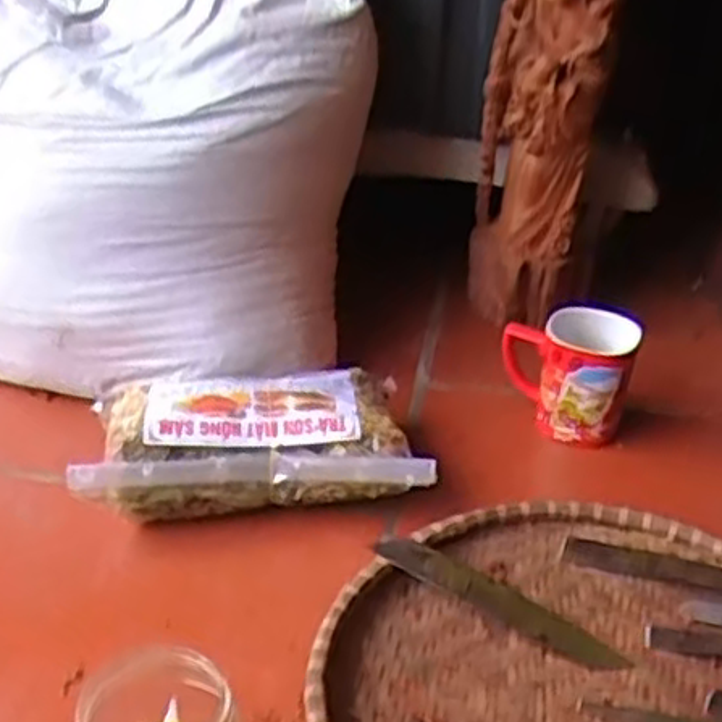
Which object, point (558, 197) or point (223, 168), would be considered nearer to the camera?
point (223, 168)

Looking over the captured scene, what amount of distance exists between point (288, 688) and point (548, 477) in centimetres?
32.4

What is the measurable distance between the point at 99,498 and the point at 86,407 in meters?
0.152

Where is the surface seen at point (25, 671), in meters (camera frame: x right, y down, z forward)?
(-0.199, 0.185, 0.608)

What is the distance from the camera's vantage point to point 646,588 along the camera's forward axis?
0.665 meters

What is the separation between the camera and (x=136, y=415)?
72.9 cm

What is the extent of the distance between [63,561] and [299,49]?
455 millimetres

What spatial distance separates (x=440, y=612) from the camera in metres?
0.642

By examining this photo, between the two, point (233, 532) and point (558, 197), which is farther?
point (558, 197)

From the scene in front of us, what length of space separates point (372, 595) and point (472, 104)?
0.587 metres

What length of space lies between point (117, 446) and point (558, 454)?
1.140 feet

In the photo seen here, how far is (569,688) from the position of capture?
59.2 centimetres

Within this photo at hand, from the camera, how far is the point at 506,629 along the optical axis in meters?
0.627

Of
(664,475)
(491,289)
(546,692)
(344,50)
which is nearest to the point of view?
(546,692)

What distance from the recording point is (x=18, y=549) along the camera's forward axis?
701mm

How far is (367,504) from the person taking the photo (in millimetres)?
730

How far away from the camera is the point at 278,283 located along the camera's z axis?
0.843 meters

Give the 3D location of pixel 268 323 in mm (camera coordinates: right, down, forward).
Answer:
(-72, -28, 834)

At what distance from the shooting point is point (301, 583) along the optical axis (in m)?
0.664

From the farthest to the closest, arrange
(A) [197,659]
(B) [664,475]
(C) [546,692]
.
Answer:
(B) [664,475] → (C) [546,692] → (A) [197,659]

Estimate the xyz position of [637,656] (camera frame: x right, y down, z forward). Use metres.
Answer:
(0.172, 0.184, 0.610)

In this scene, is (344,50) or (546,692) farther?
(344,50)

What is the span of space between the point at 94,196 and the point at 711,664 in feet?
1.834
